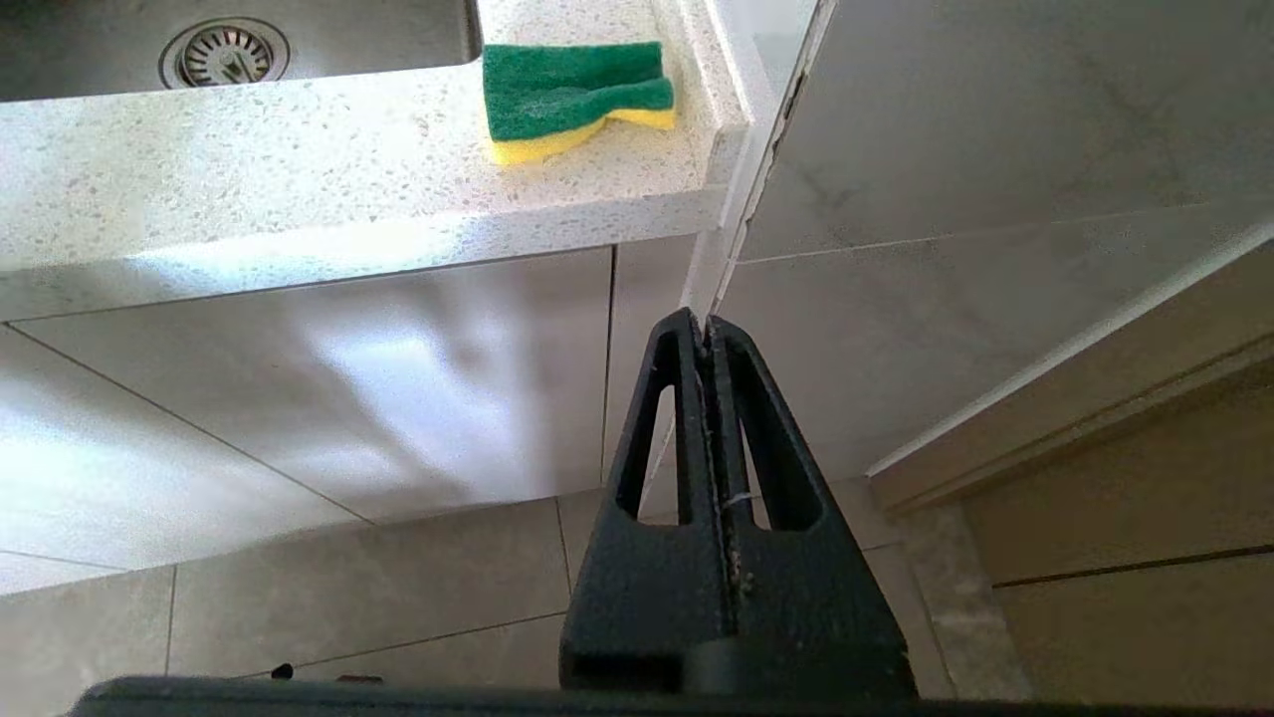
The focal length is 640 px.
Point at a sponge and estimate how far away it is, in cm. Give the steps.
Location: (554, 88)
Edge pixels: (485, 105), (673, 94)
Apparent span = √((673 − 485)² + (105 − 94)²) = 188 px
Real span ≈ 9.6 cm
Depth = focal length × real span ÷ apparent span = 640 × 9.6 ÷ 188 = 32.7 cm
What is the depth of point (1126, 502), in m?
0.775
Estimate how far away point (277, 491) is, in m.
0.734
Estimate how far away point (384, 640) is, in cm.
96.0
